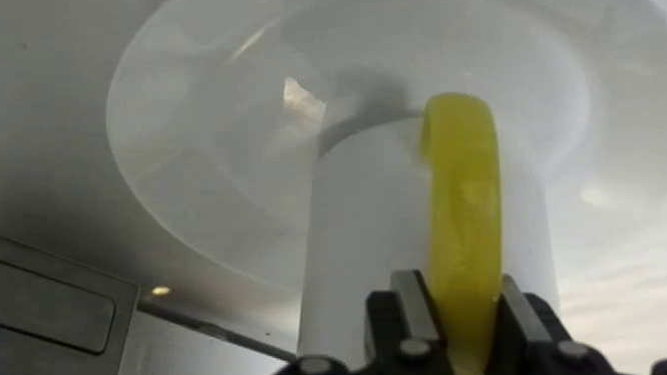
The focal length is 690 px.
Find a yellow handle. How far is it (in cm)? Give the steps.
Pixel: (463, 196)
Opposite edges: (429, 242), (502, 239)
Size in the image = √((502 − 429)² + (242 − 239)²) = 73 px
Physical size ≈ 1.6 cm
Distance from the camera = focal length × physical size / size in the image = 690 × 1.6 / 73 = 15.1 cm
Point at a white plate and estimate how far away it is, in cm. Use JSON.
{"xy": [178, 126], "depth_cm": 22.6}
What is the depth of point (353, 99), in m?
0.222
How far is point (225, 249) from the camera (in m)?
0.285
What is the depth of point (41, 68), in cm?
22.5
